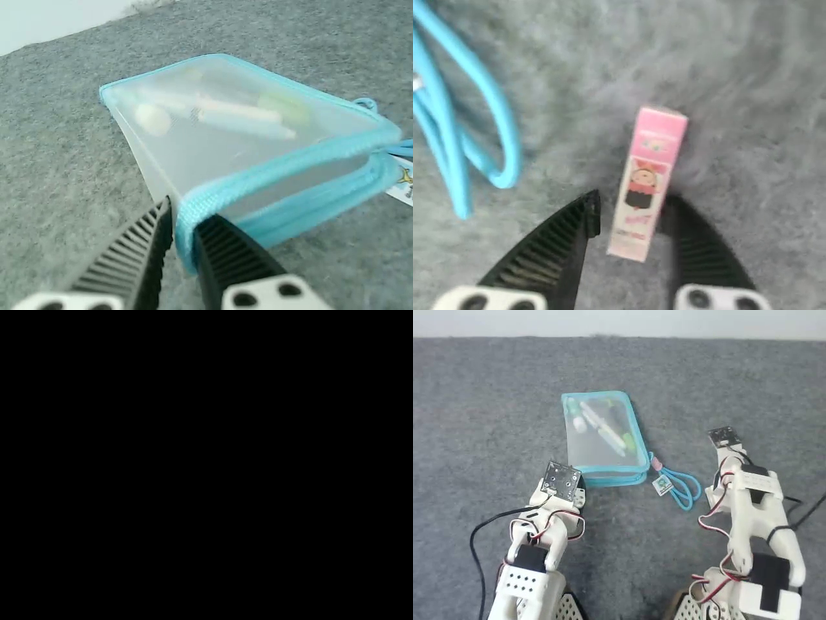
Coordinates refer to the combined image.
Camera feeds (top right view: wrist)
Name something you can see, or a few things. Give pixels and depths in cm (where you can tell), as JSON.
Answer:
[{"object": "grey desk", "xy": [748, 97], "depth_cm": 11.4}, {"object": "blue cord", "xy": [508, 130]}, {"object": "small pink stationery box", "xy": [648, 161], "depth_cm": 10.5}]

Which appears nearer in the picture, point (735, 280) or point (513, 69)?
point (735, 280)

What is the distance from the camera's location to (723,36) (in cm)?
10.7

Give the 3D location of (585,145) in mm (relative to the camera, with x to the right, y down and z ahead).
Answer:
(-16, -4, 119)

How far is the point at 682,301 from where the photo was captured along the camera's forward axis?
72 mm

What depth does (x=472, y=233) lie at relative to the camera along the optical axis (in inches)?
5.14

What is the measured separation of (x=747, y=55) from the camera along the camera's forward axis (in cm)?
10.9

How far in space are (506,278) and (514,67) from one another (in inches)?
2.86

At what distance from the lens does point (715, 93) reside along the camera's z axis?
0.371 feet

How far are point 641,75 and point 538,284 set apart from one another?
0.258 ft

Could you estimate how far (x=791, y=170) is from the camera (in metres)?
0.124

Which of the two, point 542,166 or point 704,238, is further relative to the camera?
point 542,166

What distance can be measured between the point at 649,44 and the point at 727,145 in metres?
0.051

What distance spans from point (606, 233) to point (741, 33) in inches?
3.85

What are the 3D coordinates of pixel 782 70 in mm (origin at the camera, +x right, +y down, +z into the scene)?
(60, -32, 111)

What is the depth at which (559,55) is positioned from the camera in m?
0.108

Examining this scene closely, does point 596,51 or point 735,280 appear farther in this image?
point 596,51

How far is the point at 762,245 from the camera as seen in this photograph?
135mm
